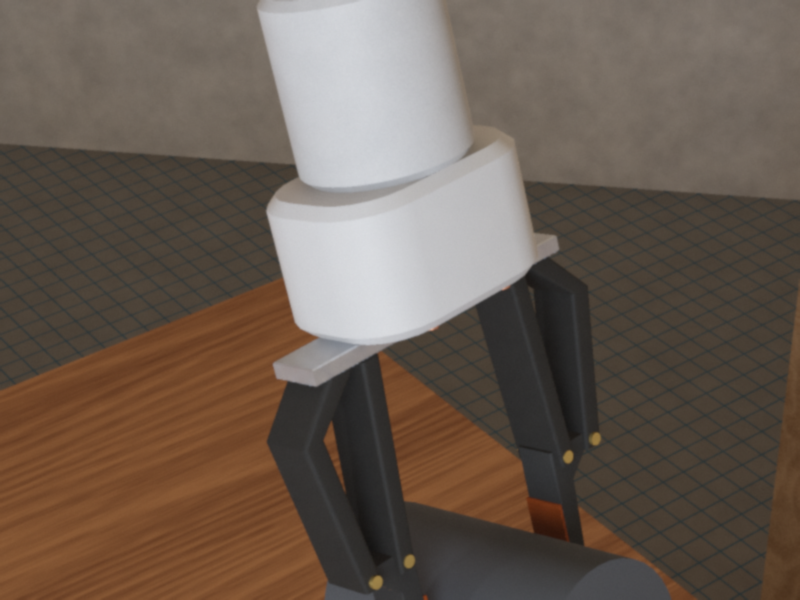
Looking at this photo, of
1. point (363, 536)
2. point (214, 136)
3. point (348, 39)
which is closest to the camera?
point (348, 39)

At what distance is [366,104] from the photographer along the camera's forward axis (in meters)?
0.632

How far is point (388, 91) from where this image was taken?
2.072ft

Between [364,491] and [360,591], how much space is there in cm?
3.3

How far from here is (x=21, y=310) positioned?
9.651 feet

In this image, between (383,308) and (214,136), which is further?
(214,136)

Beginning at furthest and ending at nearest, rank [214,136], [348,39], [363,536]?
[214,136], [363,536], [348,39]

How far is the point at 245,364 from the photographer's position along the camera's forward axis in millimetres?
1498

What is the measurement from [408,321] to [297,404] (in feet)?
0.148

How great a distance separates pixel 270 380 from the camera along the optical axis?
1481mm

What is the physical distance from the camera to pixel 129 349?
1.514m

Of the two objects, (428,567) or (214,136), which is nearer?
(428,567)

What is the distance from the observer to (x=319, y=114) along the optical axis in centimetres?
63.8

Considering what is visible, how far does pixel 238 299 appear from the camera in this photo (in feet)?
5.144

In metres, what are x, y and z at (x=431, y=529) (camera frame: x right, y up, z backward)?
(0.011, -0.081, -0.730)

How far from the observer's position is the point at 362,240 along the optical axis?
635 mm

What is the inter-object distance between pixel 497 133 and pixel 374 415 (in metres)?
0.101

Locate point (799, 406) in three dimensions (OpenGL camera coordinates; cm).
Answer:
(41.8, -11.1, -215.4)

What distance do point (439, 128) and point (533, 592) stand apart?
15.7 cm

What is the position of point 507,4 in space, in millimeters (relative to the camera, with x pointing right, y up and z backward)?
(160, 440, -3067)

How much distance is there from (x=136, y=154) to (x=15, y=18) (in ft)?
0.945

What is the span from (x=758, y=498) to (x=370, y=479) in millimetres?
1975
